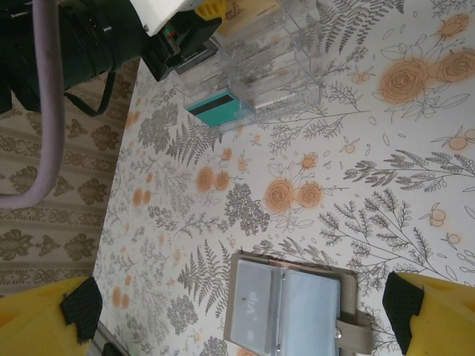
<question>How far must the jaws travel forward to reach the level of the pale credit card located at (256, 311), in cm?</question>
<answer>16.0 cm.</answer>
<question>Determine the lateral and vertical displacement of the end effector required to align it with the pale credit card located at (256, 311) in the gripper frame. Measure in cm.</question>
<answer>The gripper should go 1.9 cm right and 20.1 cm down.</answer>
